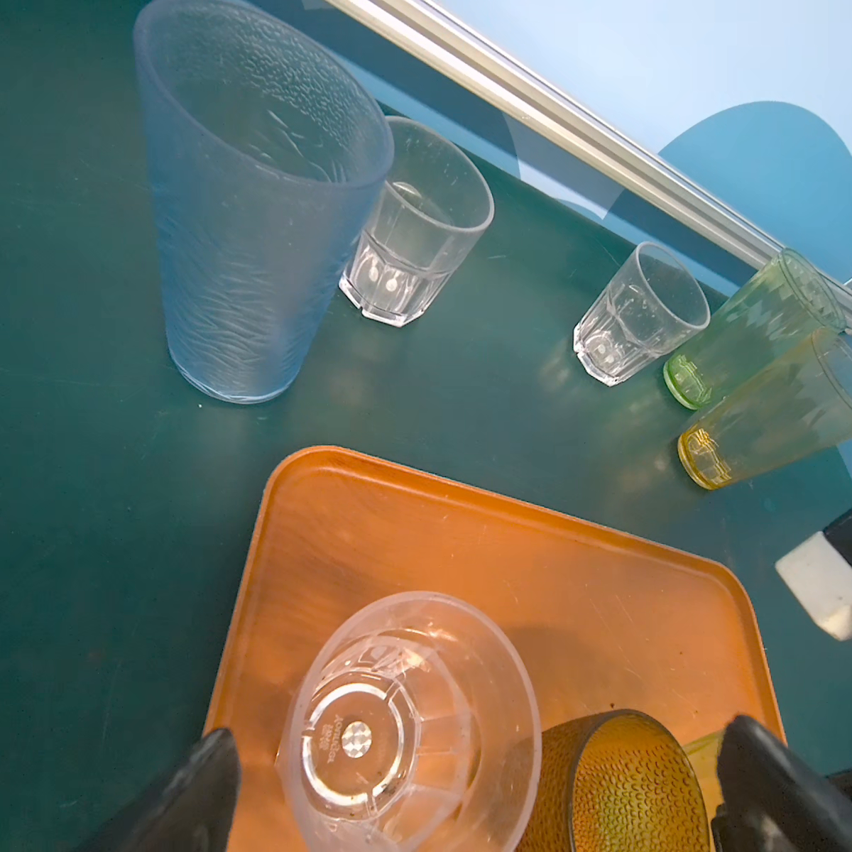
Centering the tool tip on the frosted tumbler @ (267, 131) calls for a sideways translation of 8.7 cm left.
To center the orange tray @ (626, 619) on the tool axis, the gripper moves 10.6 cm right and 14.5 cm down.
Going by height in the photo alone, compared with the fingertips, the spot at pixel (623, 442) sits higher.
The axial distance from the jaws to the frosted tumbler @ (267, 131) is 18.2 cm.
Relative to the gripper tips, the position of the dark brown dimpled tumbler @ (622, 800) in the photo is lower.
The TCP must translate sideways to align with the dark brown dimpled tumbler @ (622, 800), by 5.8 cm right.
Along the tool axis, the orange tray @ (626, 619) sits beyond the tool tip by 18.8 cm.
